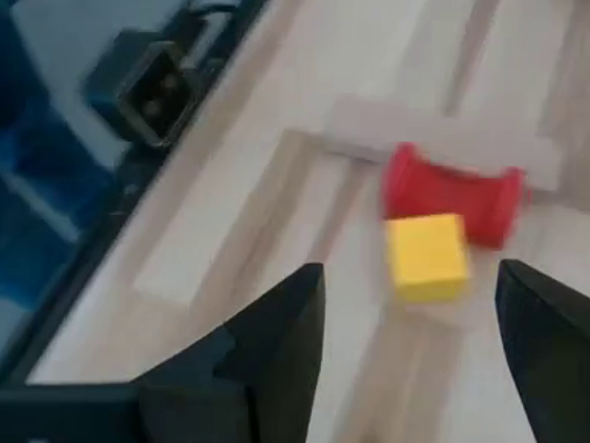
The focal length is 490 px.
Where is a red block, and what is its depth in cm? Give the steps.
Location: (429, 189)
Endpoints: (383, 180), (516, 211)
Size in pixels = √((516 - 383)² + (211 - 180)²) = 137 px
True size ≈ 6.1 cm
Distance from the camera = focal length · true size / size in pixels = 490 · 6.1 / 137 = 21.8 cm
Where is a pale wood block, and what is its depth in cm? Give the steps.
Location: (484, 148)
Endpoints: (327, 122), (560, 165)
Size in pixels = √((560 - 327)² + (165 - 122)²) = 237 px
True size ≈ 12.2 cm
Distance from the camera = focal length · true size / size in pixels = 490 · 12.2 / 237 = 25.2 cm
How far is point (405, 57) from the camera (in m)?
0.30
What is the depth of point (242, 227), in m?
0.25
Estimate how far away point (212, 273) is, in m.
0.24
